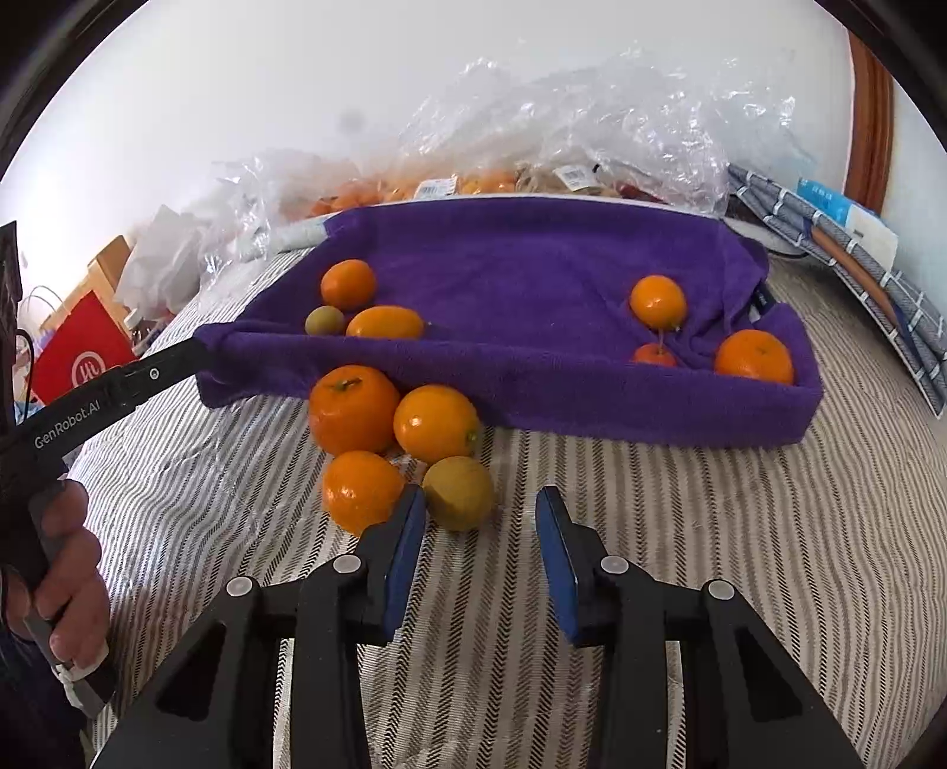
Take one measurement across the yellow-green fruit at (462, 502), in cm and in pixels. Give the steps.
True size ≈ 2.8 cm
Edges: (448, 457), (472, 530)
Size in the image = sqrt((472 - 448)^2 + (530 - 457)^2) = 77 px
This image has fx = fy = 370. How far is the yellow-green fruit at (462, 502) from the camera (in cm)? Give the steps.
Distance = focal length * true size / size in the image = 370 * 2.8 / 77 = 13.5 cm
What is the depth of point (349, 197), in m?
0.398
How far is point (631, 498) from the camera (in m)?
0.133
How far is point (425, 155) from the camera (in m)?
0.380
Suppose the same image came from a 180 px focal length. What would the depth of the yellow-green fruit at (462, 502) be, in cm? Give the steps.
Distance = focal length * true size / size in the image = 180 * 2.8 / 77 = 6.5 cm
